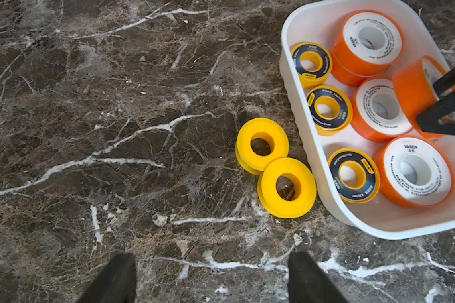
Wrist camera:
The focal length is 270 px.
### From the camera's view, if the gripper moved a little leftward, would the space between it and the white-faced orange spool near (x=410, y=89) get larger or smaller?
Larger

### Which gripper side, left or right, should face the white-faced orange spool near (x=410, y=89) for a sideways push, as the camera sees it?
Right

